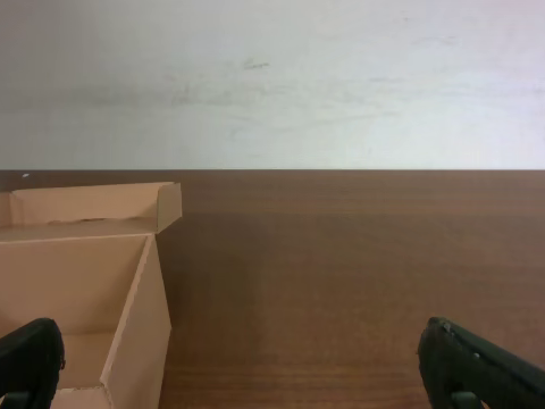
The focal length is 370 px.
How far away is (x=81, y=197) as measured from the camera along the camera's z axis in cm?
40.1

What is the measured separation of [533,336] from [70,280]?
0.387 m

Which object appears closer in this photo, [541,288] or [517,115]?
[541,288]

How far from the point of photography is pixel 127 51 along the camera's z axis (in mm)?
560

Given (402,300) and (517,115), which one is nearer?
(402,300)

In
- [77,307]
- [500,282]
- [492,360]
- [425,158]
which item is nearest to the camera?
[492,360]

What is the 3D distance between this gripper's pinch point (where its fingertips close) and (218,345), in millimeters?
234

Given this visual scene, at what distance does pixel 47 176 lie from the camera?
633mm

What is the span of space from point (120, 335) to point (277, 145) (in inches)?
18.80

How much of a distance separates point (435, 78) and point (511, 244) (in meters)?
0.269

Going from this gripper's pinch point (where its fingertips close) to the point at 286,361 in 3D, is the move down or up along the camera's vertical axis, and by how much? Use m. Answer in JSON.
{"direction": "down", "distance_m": 0.093}

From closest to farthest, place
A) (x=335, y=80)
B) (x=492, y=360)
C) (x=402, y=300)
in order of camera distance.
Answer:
(x=492, y=360)
(x=402, y=300)
(x=335, y=80)

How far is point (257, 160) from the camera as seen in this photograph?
25.10 inches

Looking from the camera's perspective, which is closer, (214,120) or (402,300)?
(402,300)

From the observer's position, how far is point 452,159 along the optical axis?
24.56 inches

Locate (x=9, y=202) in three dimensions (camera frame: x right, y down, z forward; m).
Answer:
(-0.292, -0.002, 0.387)

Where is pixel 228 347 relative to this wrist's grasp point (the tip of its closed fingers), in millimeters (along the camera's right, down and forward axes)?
(-29, 86, 214)

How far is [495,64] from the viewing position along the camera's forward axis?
55.5 cm

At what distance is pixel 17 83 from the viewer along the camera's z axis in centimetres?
58.7

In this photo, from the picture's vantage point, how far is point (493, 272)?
396 millimetres

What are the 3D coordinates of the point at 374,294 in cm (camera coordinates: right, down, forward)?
(9.8, 8.8, 36.6)

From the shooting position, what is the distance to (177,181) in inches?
23.60

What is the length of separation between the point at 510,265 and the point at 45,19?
2.323ft

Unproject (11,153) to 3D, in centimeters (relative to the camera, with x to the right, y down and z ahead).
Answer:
(-48.6, -9.4, 64.9)

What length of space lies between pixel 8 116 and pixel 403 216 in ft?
2.200

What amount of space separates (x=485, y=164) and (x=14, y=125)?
812mm

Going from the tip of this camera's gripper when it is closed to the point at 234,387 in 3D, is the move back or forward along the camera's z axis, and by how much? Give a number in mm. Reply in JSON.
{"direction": "forward", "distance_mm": 180}
